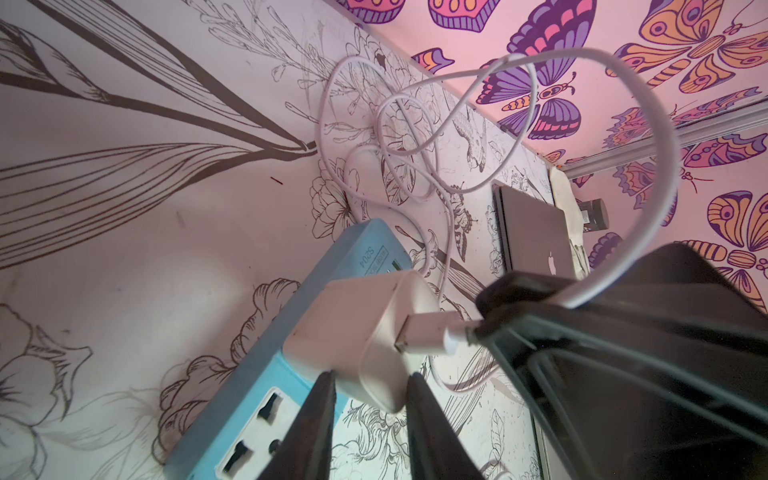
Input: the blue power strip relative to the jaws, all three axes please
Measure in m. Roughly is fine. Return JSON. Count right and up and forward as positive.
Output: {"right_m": 0.00, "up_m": 0.00, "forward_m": 0.08}
